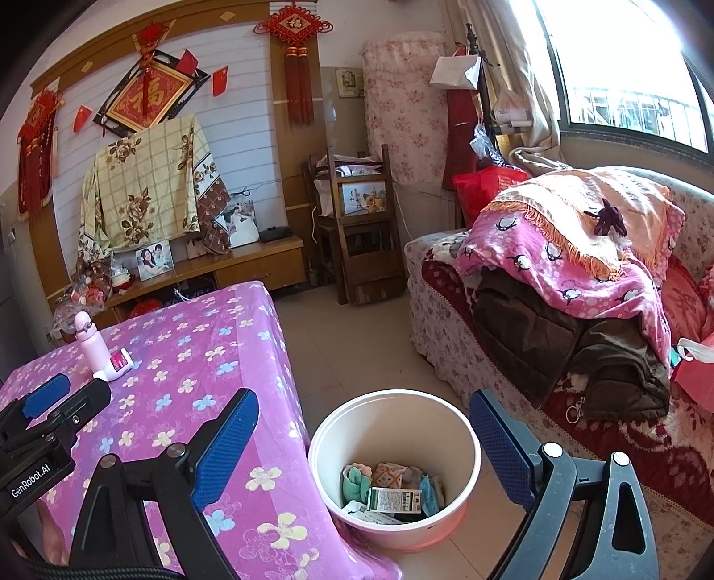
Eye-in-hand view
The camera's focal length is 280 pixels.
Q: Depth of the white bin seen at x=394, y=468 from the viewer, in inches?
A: 21.0 in
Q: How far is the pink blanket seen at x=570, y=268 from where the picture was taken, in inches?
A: 18.9 in
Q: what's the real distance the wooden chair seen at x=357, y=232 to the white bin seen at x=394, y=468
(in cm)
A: 127.6 cm
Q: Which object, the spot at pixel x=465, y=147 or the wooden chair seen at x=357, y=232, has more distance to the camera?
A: The wooden chair seen at x=357, y=232
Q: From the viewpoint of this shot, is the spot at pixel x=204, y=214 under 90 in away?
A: Yep
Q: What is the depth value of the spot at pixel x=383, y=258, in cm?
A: 155.0 cm
